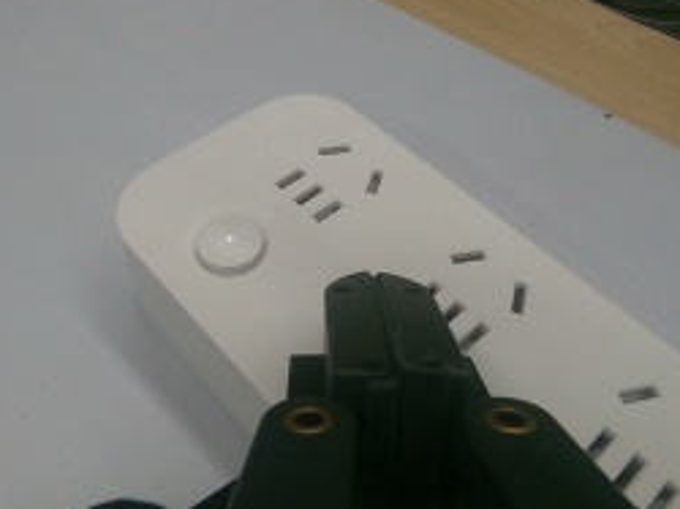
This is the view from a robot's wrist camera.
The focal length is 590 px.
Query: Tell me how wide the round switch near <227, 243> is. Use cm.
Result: My estimate is 1.5 cm.
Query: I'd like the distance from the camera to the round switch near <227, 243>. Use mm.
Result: Estimated at 127 mm.
